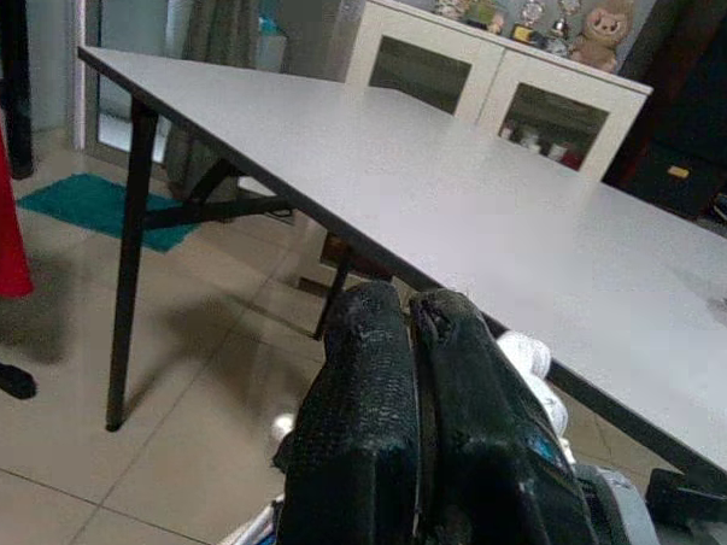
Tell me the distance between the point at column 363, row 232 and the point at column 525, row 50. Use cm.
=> 107.6 cm
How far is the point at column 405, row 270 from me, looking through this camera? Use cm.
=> 38.7 cm
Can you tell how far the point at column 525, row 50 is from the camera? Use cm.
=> 124.4 cm
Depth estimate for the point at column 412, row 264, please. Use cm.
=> 38.6 cm
